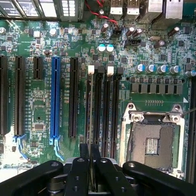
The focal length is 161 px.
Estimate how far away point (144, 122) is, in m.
0.188
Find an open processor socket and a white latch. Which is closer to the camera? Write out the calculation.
Open processor socket: pixel (154, 141), depth ≈ 19.0 cm
White latch: pixel (91, 69), depth ≈ 16.9 cm
Depths: 16.9 < 19.0
Closer: white latch
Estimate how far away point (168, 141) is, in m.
0.190
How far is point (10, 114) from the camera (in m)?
0.188
